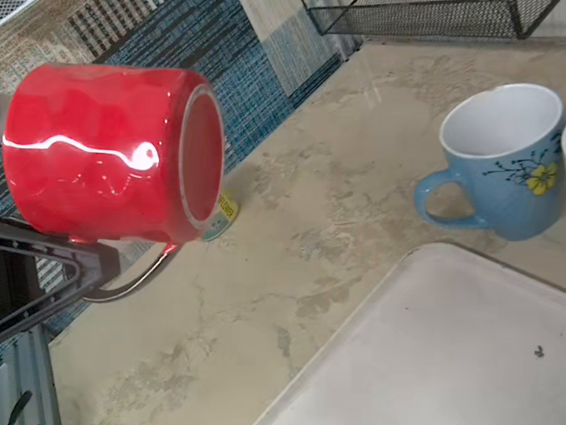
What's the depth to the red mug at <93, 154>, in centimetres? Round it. It's about 20 cm away.
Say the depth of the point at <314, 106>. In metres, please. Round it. About 0.74 m from the camera.
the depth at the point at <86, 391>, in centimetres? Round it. Looks like 53 cm.
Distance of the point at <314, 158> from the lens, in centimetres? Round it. About 64 cm.
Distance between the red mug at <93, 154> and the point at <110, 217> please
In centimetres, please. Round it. About 3 cm apart.
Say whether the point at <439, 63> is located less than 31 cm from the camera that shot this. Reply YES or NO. NO
